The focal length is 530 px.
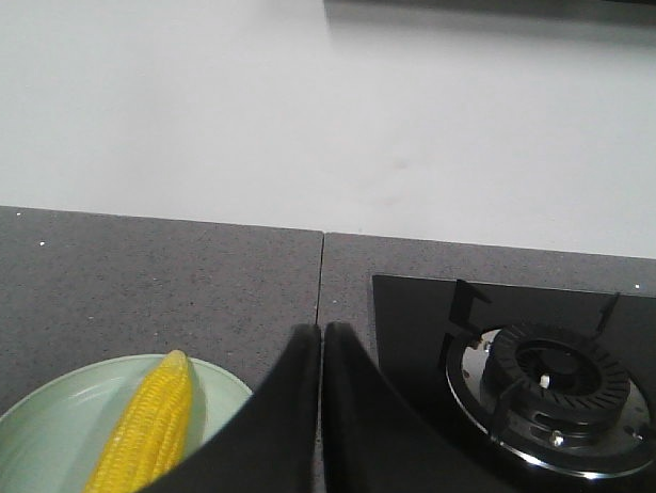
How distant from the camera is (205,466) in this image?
0.065 m

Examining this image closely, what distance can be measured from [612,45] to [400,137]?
0.242 meters

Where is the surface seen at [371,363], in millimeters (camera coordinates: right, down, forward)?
(8, 22, 99)

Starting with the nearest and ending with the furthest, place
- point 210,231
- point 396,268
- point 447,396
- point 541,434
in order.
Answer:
1. point 541,434
2. point 447,396
3. point 396,268
4. point 210,231

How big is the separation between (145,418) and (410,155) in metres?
0.425

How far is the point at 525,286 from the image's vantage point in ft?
2.027

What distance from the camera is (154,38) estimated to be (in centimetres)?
58.0

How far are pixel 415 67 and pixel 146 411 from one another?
44.2cm

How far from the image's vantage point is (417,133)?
0.624 meters

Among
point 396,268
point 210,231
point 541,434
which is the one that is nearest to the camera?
point 541,434

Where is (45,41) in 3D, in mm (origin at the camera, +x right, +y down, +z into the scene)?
(-316, -230, 585)

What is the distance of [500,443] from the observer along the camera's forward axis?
41.2 cm

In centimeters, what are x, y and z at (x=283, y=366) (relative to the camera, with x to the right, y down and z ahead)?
(-0.8, 2.2, 9.5)

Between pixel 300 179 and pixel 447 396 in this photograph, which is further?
pixel 300 179

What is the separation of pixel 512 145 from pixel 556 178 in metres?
0.073

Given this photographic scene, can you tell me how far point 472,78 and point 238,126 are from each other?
275 millimetres

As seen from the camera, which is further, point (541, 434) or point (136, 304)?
point (136, 304)

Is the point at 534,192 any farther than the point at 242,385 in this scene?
Yes

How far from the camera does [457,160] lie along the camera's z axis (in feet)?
2.099

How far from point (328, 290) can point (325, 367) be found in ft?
1.585

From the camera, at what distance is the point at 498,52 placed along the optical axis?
1.877 ft

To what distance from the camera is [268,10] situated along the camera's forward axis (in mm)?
559

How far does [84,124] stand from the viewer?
63.2 cm
